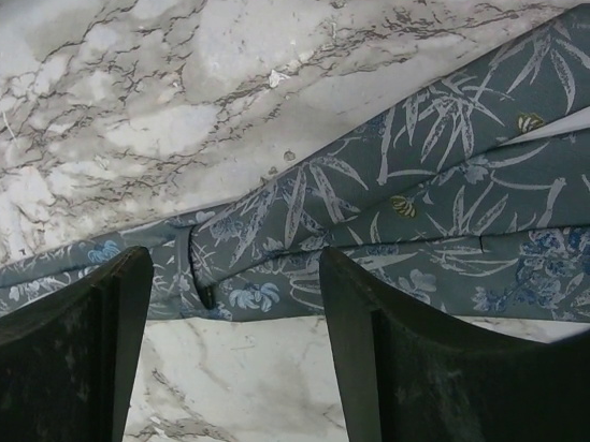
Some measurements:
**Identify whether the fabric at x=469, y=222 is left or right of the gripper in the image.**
right

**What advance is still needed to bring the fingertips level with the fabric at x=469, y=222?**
1.1 in

